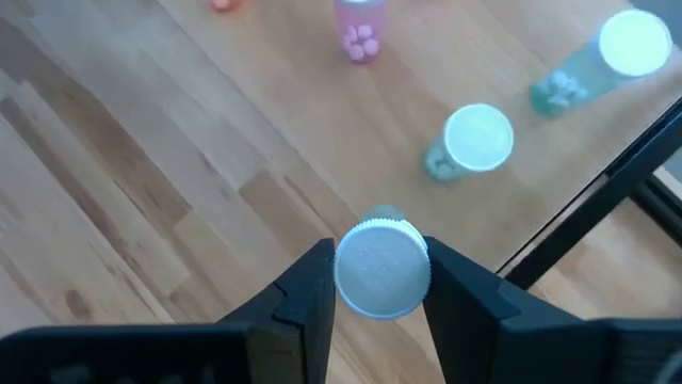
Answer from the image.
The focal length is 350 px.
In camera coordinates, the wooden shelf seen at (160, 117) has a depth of 36 cm.
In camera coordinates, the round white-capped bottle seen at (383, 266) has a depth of 9 cm.
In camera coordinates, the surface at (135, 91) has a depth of 36 cm.
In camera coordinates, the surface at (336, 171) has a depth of 20 cm.
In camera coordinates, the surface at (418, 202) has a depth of 19 cm.
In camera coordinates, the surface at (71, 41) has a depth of 37 cm.
